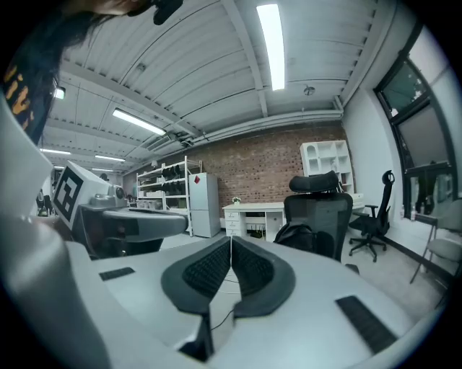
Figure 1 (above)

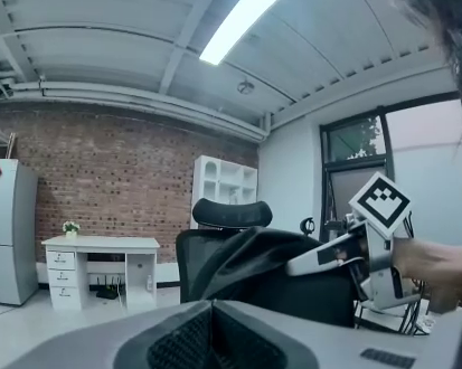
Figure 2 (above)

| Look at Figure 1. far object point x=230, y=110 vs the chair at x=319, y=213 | point x=230, y=110 |
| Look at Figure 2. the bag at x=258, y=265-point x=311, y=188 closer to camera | bag at x=258, y=265 |
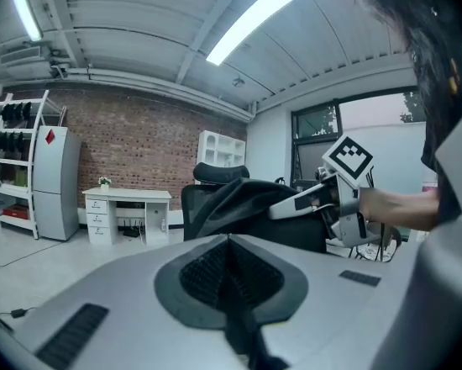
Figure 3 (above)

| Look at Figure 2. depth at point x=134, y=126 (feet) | 6.8 |
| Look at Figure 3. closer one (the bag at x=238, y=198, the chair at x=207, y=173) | bag |
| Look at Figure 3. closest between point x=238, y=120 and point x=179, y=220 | point x=179, y=220 |
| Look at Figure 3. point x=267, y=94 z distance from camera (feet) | 7.1 |
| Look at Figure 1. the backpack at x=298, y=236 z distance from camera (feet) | 1.8 |
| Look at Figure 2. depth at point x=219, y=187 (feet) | 7.6 |
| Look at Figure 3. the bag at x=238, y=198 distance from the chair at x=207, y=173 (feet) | 2.0 |
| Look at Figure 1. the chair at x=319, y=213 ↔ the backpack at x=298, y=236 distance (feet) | 0.9 |
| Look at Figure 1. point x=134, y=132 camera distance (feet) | 7.5 |
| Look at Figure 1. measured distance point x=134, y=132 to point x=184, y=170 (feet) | 6.0 |
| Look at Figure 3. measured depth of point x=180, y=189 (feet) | 7.4 |
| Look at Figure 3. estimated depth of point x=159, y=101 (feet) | 5.9 |
